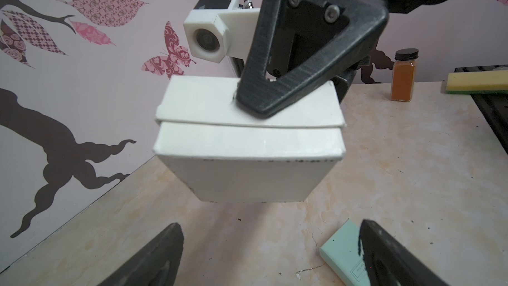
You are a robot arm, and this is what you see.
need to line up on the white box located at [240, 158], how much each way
left by 0.4 inches, up by 1.8 inches
